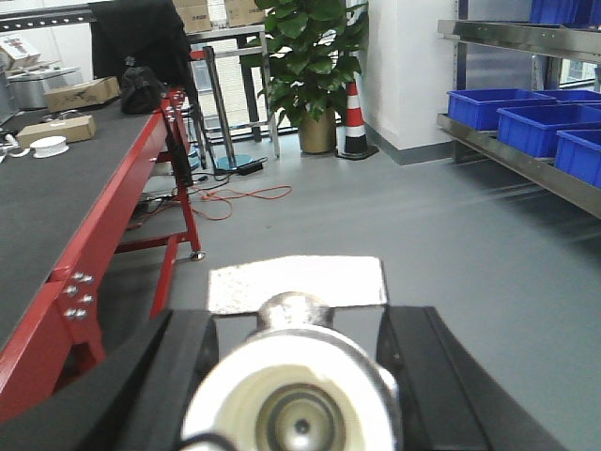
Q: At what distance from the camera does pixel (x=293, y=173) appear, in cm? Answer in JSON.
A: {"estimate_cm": 305.2}
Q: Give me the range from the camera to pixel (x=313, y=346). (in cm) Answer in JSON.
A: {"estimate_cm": 9.6}
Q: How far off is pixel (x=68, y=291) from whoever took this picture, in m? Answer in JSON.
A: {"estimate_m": 0.794}
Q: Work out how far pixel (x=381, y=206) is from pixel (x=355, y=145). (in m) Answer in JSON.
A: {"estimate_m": 0.757}
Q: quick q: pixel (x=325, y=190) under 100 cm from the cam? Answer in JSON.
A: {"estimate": false}
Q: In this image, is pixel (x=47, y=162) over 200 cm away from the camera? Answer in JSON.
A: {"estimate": false}
